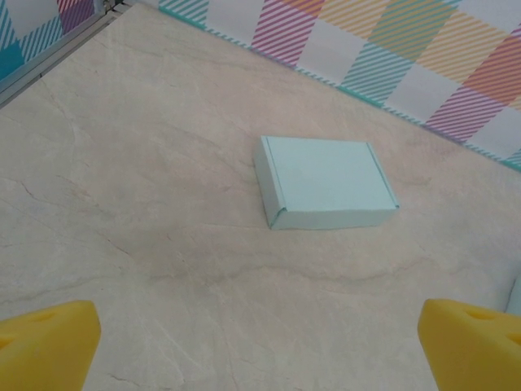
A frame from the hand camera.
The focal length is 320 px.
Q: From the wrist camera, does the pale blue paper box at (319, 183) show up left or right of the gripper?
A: right
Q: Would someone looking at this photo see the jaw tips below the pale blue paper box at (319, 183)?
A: yes
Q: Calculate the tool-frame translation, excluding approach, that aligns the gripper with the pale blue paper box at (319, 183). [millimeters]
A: 71 right, then 71 down
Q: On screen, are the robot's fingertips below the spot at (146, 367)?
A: no
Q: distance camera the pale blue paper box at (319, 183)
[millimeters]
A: 357
